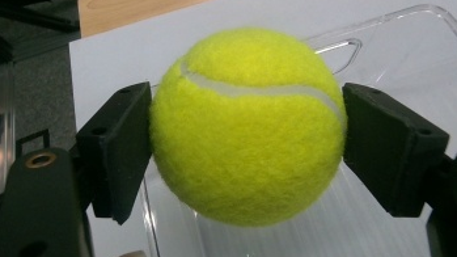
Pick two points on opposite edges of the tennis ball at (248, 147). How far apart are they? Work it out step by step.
True span ≈ 5.5 cm
Endpoints: (248, 28), (248, 226)
Span in the image = 226 - 28 = 198 px
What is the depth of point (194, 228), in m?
0.17
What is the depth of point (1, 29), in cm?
119.5
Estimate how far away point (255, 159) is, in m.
0.07
